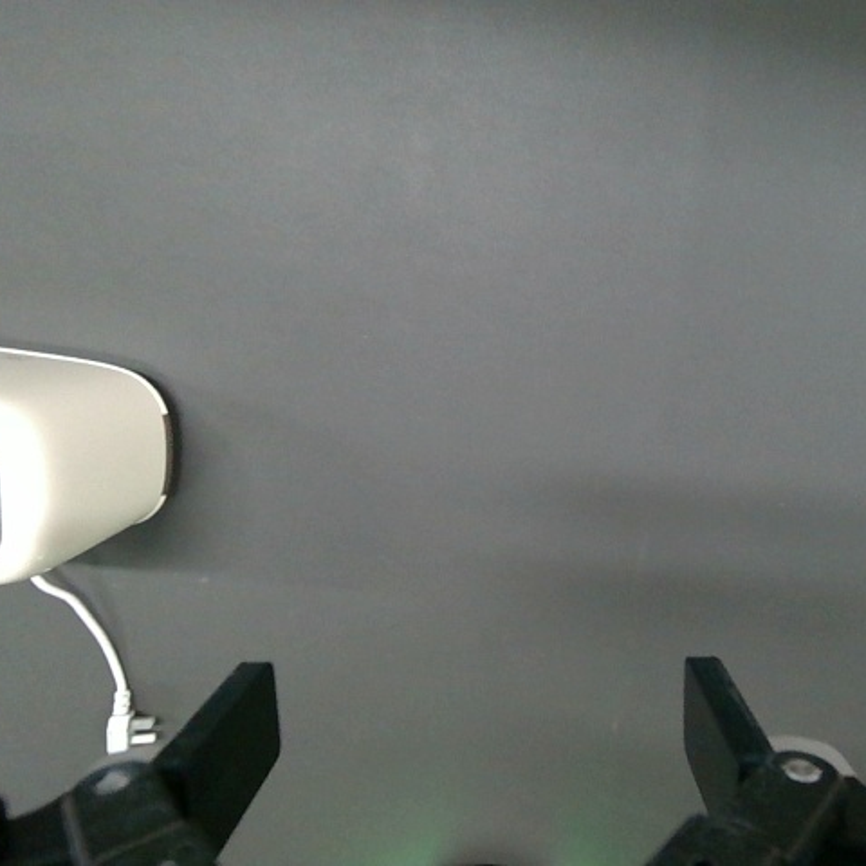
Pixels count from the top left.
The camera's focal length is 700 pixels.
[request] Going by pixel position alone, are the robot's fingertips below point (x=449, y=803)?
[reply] No.
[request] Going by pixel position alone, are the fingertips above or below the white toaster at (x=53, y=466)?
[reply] Below.
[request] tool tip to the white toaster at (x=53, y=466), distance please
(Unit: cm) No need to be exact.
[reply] Roughly 41 centimeters.
